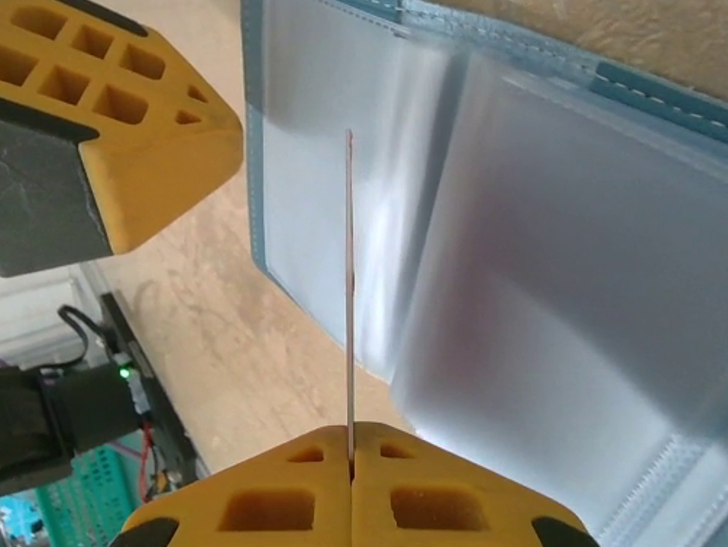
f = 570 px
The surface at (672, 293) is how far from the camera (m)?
Around 0.09 m.

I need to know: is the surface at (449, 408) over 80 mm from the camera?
yes

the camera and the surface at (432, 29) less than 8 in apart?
yes

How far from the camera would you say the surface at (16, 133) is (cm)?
Estimated at 11 cm.

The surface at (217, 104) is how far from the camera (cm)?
Estimated at 14 cm.

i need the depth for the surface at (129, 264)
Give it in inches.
Somewhere near 17 in.

